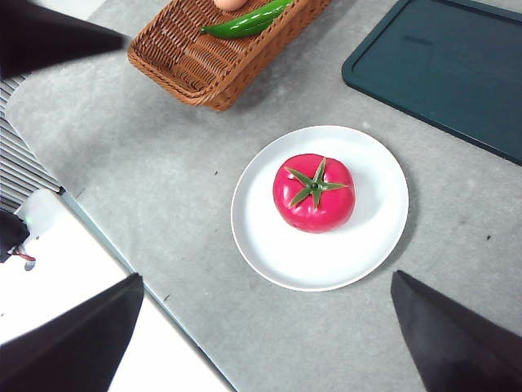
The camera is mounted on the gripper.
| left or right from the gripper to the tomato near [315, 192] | right |
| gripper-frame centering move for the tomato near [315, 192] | 2 inches right / 2 inches down |
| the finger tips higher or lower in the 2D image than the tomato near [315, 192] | lower |
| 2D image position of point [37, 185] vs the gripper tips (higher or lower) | higher |
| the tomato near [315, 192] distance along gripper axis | 8 inches |
